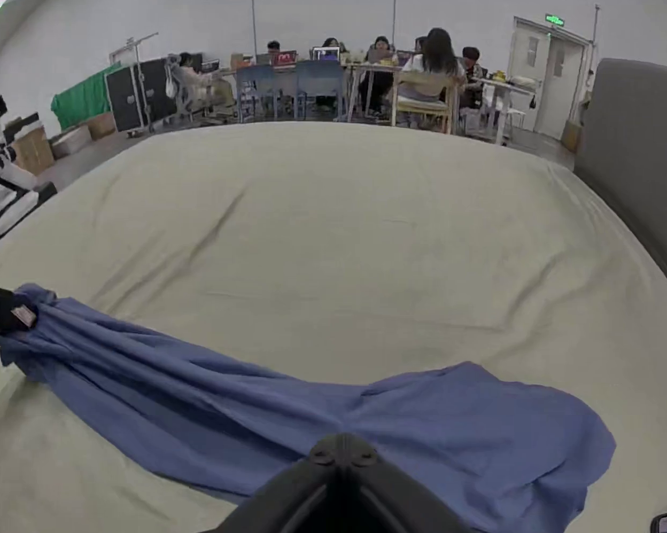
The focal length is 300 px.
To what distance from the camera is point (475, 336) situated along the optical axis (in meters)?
0.323

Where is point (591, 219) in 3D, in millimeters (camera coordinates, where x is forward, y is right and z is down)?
(602, 660, -150)

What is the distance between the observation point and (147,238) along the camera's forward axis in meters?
0.507

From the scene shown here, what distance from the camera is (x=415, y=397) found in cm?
24.7

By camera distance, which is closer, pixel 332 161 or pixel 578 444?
pixel 578 444

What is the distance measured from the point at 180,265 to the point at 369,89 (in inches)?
161.45

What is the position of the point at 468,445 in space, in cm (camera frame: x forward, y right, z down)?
(20.7, 11.3, 14.6)

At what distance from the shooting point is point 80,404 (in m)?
0.240

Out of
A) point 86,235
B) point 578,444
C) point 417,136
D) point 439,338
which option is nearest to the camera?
point 578,444

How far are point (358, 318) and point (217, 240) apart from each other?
0.921 feet

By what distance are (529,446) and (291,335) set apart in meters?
0.269

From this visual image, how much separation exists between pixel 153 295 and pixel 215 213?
0.229 meters

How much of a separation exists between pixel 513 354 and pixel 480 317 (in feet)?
0.208

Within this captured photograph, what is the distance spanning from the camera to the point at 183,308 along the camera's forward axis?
0.362 meters

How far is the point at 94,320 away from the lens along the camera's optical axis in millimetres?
320

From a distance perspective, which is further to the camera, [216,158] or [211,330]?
[216,158]

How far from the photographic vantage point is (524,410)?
226 millimetres

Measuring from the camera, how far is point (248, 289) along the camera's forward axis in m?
0.387

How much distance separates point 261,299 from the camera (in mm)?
373

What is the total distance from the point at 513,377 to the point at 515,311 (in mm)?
108

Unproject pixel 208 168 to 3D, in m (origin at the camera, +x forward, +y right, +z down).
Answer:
(0.785, -0.344, -0.280)

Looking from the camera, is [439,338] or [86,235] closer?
[439,338]

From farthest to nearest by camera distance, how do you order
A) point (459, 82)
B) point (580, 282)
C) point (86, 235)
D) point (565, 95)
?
point (565, 95) > point (459, 82) > point (86, 235) > point (580, 282)
